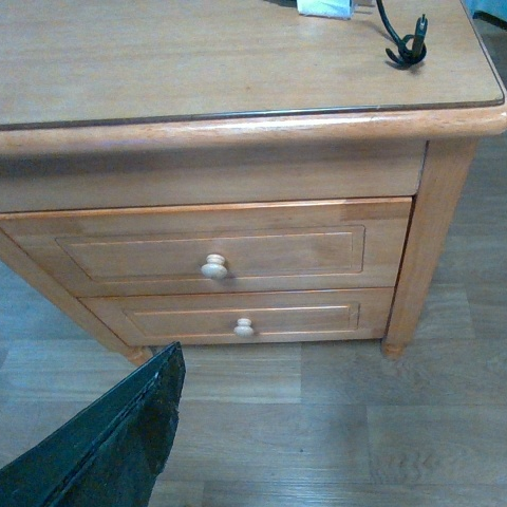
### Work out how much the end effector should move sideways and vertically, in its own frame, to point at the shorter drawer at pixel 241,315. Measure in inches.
4.0 inches to the left, 10.1 inches down

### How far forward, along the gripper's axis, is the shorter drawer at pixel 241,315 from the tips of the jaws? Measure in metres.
0.347 metres

